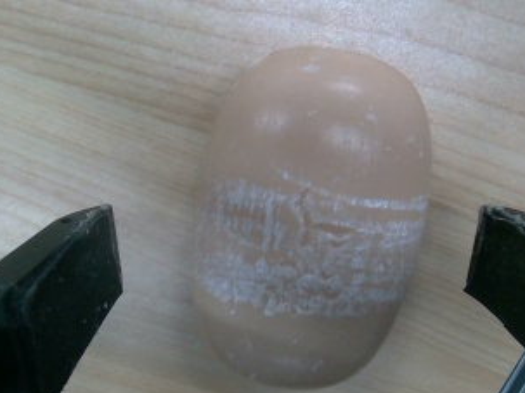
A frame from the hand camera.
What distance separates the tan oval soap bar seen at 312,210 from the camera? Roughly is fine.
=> Roughly 3 inches
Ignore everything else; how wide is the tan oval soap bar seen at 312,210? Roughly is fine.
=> Roughly 2 inches
